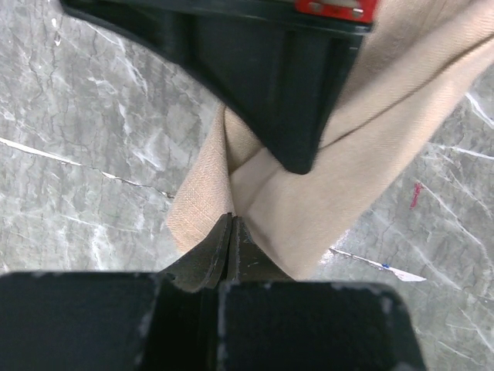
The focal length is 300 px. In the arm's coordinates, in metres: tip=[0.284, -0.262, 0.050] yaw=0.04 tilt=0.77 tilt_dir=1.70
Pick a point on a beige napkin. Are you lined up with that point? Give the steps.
Beige napkin: pixel (428, 48)
Where the gripper would land, going straight down: (241, 210)
Gap right in the image ≈ 0.098 m
Gap up in the image ≈ 0.090 m
Image right, in the arm's axes = (cos(yaw), sin(yaw)) = (cos(0.04), sin(0.04)) = (0.999, 0.040)
Image up, in the arm's axes = (-sin(yaw), cos(yaw)) = (-0.040, 0.999)
Move = gap right * image right + gap up * image up = 0.098 * (0.999, 0.040) + 0.090 * (-0.040, 0.999) = (0.094, 0.094) m
New position = tip + move = (0.284, -0.262) + (0.094, 0.094) = (0.378, -0.168) m
Distance to move = sqrt(0.094^2 + 0.094^2) = 0.133 m
Lined up (within 0.02 m)? 0.133 >= 0.02, so no
